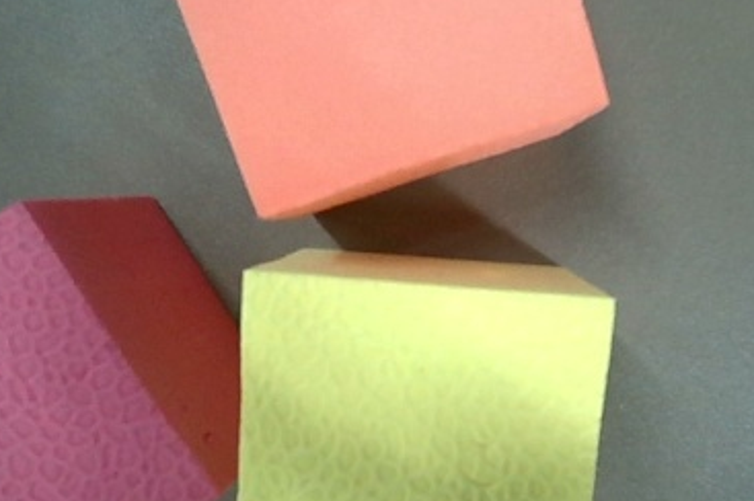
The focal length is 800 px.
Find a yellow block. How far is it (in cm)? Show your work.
Location: (422, 393)
Opposite edges: (243, 433), (595, 460)
Span in the image = sqrt((595 - 243)**2 + (460 - 433)**2) = 353 px
True span ~ 5.8 cm
Depth = focal length * true span / span in the image = 800 * 5.8 / 353 = 13.1 cm
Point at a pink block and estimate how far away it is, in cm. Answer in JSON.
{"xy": [21, 413], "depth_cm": 13.5}
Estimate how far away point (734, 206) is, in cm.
18.5
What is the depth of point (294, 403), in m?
0.131
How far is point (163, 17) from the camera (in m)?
0.182
